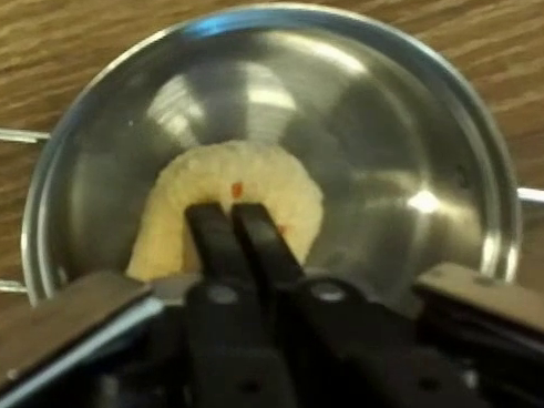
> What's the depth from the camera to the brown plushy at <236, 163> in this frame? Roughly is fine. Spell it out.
Seven inches
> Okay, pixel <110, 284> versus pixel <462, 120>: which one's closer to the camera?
Pixel <110, 284>
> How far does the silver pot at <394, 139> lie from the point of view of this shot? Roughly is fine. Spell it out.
Eight inches
